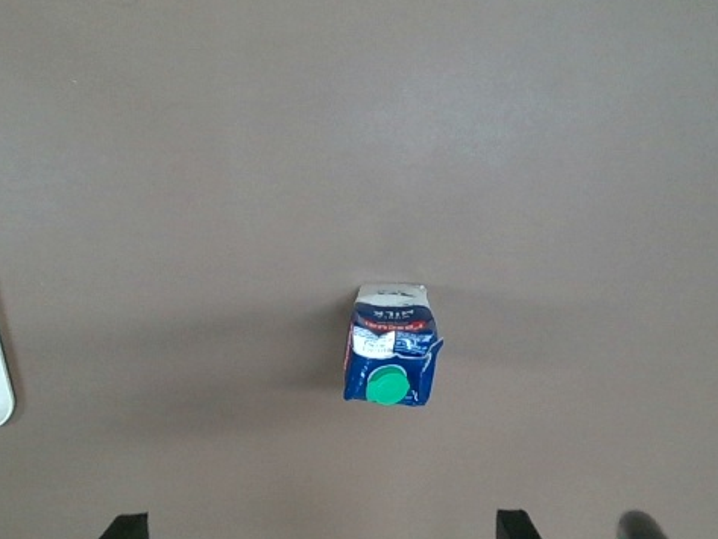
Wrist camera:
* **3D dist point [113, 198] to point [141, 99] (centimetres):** 11.0
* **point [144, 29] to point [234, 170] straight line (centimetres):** 16.9
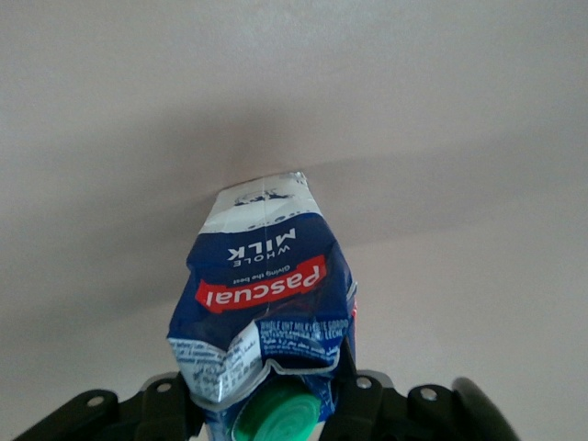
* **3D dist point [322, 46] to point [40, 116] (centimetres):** 20.9
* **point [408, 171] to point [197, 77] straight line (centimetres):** 17.9
